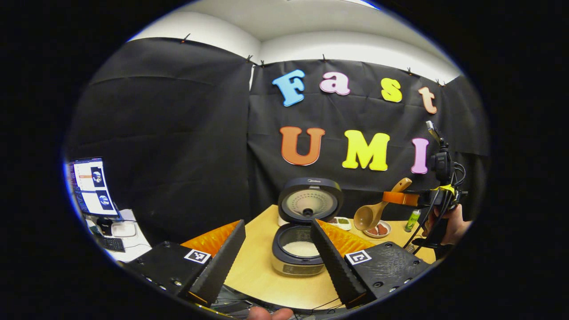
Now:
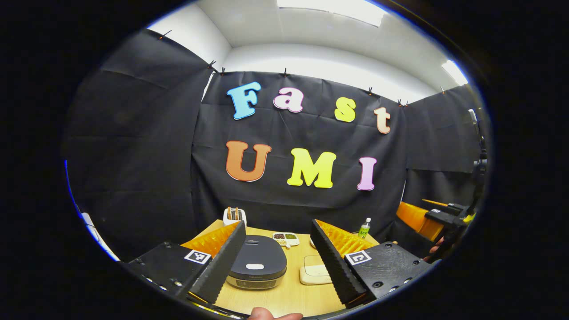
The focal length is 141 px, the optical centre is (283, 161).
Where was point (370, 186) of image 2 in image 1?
[424, 170]
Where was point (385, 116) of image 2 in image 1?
[429, 95]
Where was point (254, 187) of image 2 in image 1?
[310, 171]
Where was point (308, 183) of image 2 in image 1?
[363, 165]
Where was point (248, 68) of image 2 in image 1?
[286, 58]
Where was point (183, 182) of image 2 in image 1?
[240, 169]
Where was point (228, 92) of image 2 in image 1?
[274, 82]
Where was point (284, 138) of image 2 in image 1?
[336, 120]
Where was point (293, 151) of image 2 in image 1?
[347, 133]
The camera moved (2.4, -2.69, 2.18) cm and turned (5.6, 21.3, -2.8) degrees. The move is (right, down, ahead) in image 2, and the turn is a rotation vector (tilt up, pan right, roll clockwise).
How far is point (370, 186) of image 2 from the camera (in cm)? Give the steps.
Match in image 1: (424, 170)
Lens distortion: too large to triangulate
Depth by eye ~ 90.0 cm
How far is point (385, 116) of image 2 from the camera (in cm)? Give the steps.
Match in image 1: (429, 95)
Lens distortion: too large to triangulate
Depth by eye ~ 89.9 cm
